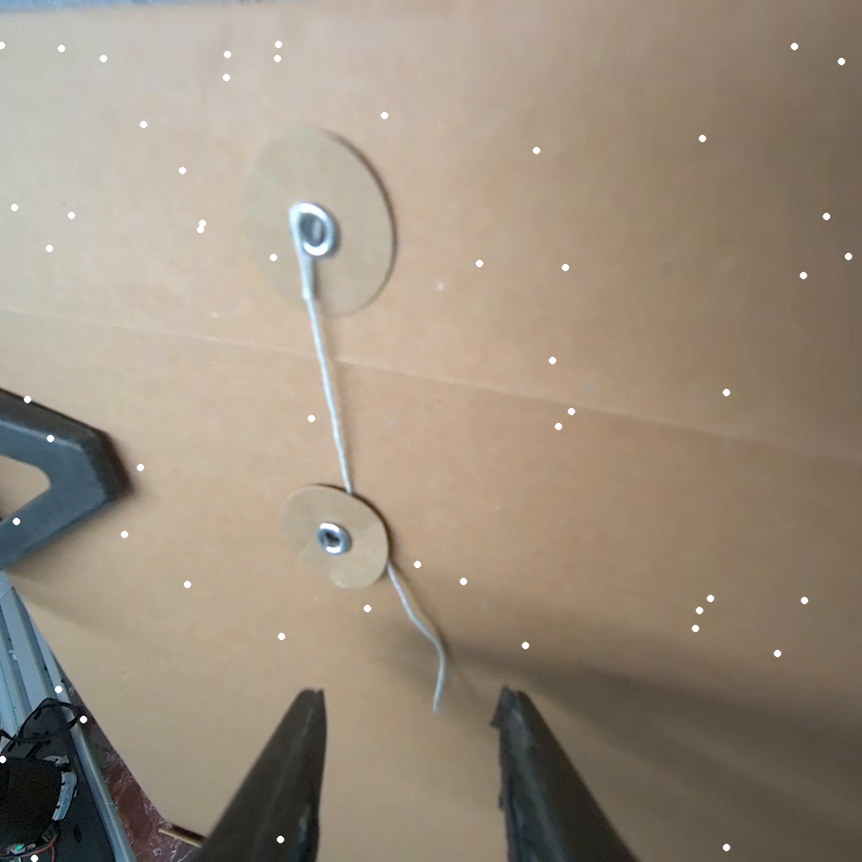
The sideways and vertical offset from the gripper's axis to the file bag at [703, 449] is 4cm to the right and 6cm up.
